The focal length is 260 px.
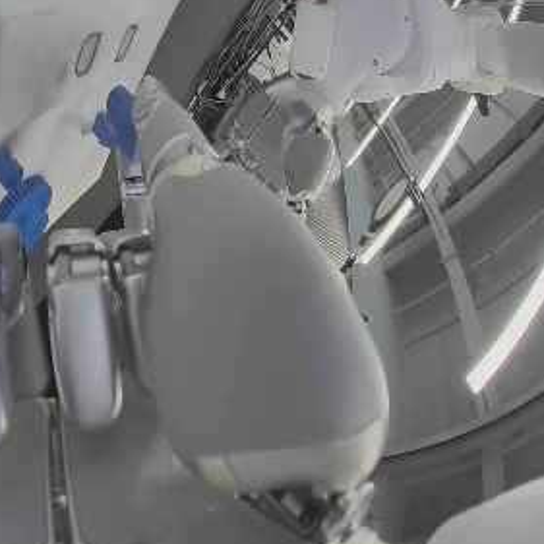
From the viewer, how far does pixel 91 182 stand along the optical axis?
0.257 meters

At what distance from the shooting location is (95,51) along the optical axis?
0.312ft

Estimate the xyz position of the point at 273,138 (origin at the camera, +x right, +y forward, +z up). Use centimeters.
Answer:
(0.5, 24.7, 10.5)

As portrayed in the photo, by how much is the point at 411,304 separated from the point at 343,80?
3.411m

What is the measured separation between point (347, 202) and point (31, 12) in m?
3.662

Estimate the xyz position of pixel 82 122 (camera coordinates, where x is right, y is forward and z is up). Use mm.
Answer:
(-120, 124, 74)

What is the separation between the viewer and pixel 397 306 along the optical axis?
3.299m

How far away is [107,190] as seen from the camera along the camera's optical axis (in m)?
0.369

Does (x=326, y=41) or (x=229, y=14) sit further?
(x=229, y=14)

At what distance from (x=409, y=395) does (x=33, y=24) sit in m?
3.215

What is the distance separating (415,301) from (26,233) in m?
3.573

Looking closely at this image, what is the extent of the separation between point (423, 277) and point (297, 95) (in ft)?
11.361

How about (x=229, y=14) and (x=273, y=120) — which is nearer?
(x=273, y=120)

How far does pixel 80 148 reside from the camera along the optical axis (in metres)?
0.169

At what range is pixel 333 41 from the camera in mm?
177

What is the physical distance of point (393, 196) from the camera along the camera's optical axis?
852 mm

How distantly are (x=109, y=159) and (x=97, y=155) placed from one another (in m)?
0.057

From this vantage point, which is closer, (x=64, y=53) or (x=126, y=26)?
(x=64, y=53)

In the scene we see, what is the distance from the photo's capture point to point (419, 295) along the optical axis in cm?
309.9

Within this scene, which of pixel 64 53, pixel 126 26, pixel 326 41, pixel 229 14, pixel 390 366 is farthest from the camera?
pixel 390 366

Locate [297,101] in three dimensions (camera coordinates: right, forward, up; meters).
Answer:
(0.030, 0.235, 0.130)

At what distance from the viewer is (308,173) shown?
0.231 m

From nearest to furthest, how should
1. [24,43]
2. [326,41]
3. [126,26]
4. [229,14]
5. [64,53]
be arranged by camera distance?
[24,43] → [64,53] → [126,26] → [326,41] → [229,14]
